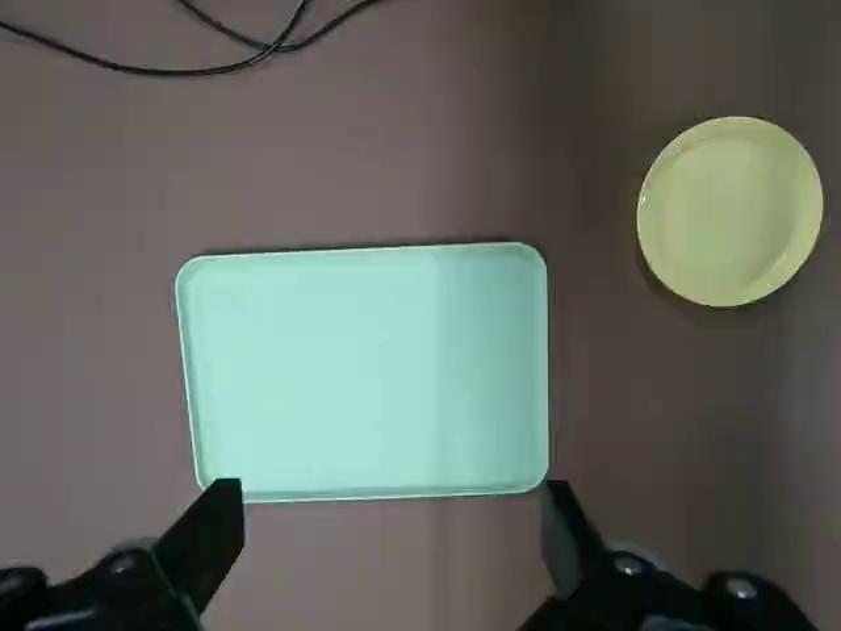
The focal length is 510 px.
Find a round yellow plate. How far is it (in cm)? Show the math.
Pixel: (731, 196)
Edges: (729, 117), (729, 305)
Span in pixels = 305 − 117 = 188 px
True span ≈ 18.5 cm
Depth = focal length × true span ÷ span in pixels = 510 × 18.5 ÷ 188 = 50.2 cm
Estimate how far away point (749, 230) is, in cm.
52.0
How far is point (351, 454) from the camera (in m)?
0.554
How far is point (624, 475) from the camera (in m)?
0.557
